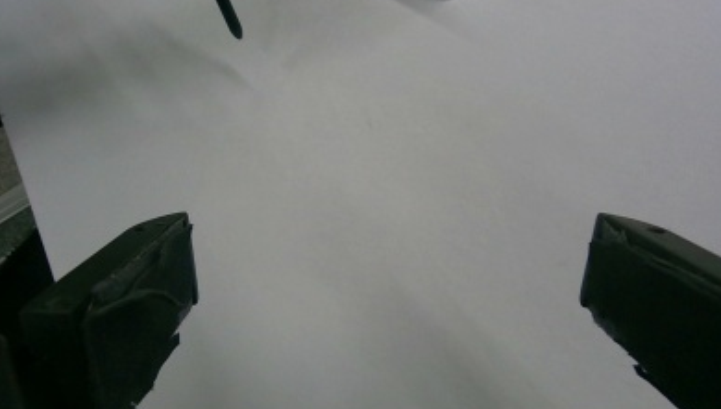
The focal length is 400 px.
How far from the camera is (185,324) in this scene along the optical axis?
18.0 cm

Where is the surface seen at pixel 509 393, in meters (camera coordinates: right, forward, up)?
(0.056, 0.153, -0.072)

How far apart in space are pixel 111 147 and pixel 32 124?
73 mm

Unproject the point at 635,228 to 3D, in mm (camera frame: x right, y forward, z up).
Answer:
(54, 80, -5)

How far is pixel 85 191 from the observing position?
228 millimetres

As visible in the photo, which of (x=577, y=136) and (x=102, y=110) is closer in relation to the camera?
(x=577, y=136)

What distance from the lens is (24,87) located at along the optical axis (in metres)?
0.285

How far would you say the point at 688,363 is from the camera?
0.067 meters

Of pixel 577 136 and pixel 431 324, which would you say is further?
pixel 577 136

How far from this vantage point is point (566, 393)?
150mm

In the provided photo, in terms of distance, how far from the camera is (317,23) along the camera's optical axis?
11.18 inches

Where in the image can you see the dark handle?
(226,12)

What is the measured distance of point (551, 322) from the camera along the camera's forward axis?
164 millimetres

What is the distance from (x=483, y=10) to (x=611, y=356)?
0.219m

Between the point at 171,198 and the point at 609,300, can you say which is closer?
the point at 609,300

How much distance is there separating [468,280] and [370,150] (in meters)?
0.086

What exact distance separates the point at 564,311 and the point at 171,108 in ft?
0.816

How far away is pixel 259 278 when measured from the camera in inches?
7.41
